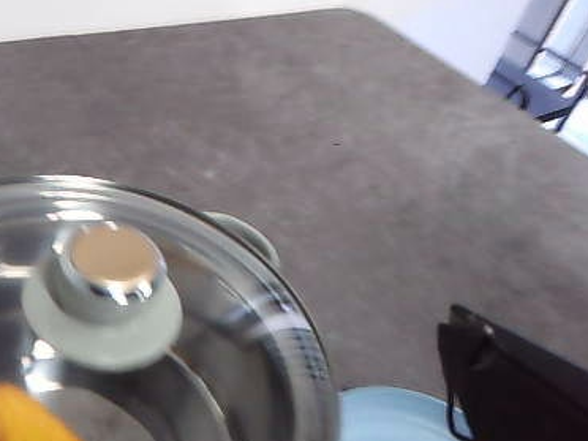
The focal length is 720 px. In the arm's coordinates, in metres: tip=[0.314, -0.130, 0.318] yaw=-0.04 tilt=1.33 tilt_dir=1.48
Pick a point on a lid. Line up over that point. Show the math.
Lid: pixel (101, 296)
Where the gripper would land: below the picture
Gap right in the picture ≈ -0.018 m
Gap up in the picture ≈ 0.123 m
Picture right, in the arm's axes = (cos(yaw), sin(yaw)) = (cos(-0.04), sin(-0.04)) = (0.999, -0.040)
Picture up, in the arm's axes = (-sin(yaw), cos(yaw)) = (0.040, 0.999)
Move = gap right · picture right + gap up · picture up = -0.018 · (0.999, -0.040) + 0.123 · (0.040, 0.999) = (-0.013, 0.124) m
New position = tip + move = (0.314, -0.130) + (-0.013, 0.124) = (0.301, -0.006) m
Length of the move = √((-0.013)² + 0.124²) = 0.125 m
Lined up to begin with (within 0.02 m)? 0.125 ≥ 0.02, so no
